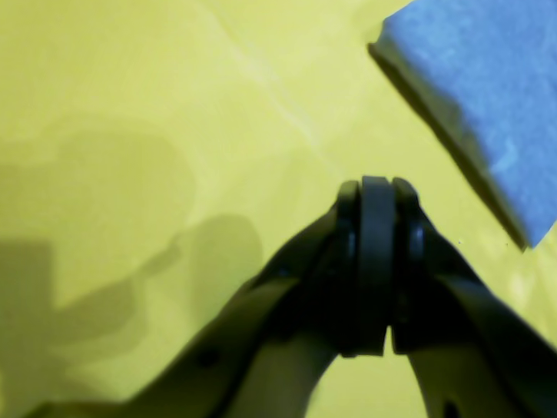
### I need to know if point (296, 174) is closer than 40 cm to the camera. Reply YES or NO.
YES

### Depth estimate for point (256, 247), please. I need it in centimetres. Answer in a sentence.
The range from the camera to point (256, 247) is 19.6 cm.

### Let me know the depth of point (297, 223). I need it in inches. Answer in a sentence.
In camera coordinates, point (297, 223) has a depth of 8.1 in.

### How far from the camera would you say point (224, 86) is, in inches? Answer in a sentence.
Point (224, 86) lies at roughly 8.2 in from the camera.

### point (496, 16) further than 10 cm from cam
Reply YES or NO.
YES

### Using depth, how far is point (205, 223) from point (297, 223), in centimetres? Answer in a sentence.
In the real scene, point (205, 223) and point (297, 223) are separated by 4.2 cm, point to point.

